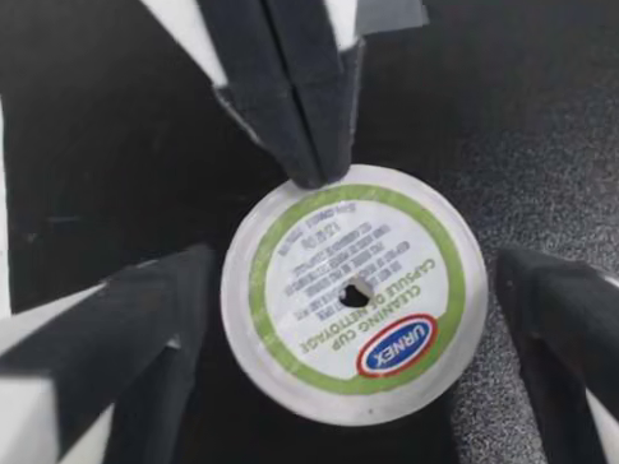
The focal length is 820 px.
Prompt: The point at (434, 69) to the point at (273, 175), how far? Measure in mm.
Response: 43 millimeters

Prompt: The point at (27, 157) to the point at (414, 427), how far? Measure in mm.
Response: 103 millimeters

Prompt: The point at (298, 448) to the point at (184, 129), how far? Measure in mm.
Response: 74 millimeters

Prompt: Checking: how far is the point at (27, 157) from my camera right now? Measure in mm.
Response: 184 millimeters

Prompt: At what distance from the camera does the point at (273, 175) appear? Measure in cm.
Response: 18.1 centimeters

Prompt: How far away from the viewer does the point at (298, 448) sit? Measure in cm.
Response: 16.7 centimeters

